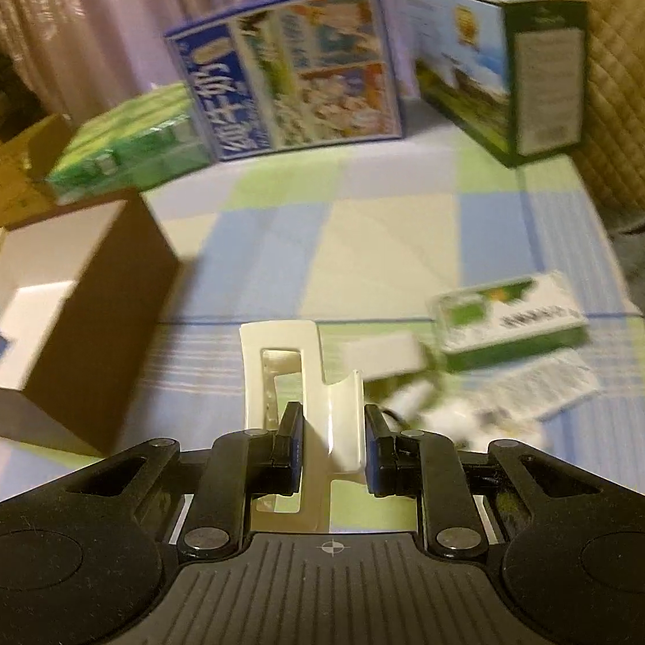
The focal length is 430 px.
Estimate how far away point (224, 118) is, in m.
0.556
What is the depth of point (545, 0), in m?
0.310
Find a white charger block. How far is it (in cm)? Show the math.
Pixel: (385, 355)
Endpoints: (343, 363), (422, 348)
Span in the image = √((422 - 343)² + (363 - 348)²) = 80 px
True span ≈ 5.6 cm
Depth = focal length · true span / span in the image = 430 · 5.6 / 80 = 30.1 cm
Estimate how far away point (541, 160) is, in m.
0.460
